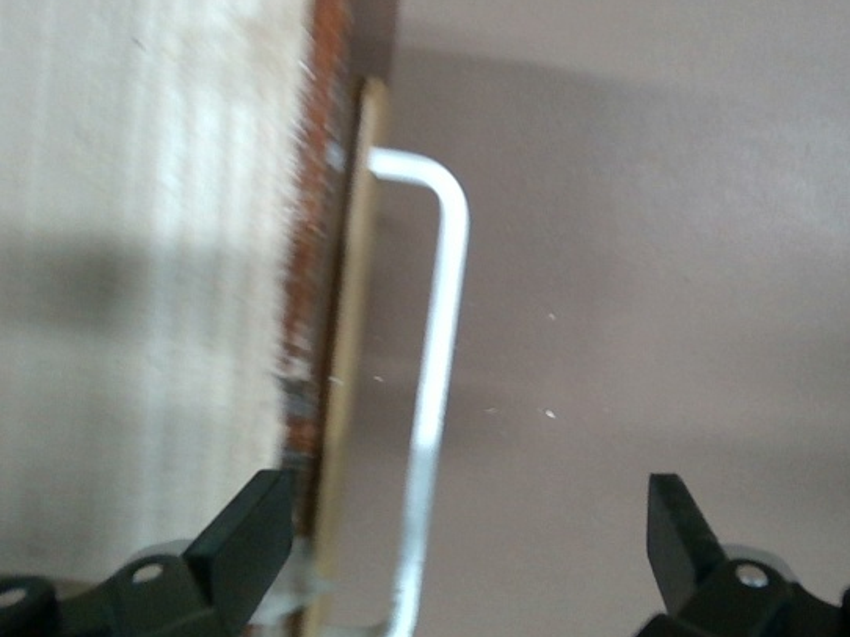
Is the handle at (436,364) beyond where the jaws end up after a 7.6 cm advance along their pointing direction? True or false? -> False.
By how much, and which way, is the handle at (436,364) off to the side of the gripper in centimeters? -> 1.3 cm to the left.
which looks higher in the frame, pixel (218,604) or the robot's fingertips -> The robot's fingertips.
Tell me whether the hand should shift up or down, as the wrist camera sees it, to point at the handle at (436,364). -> Up.
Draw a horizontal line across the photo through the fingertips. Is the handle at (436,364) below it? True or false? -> False.
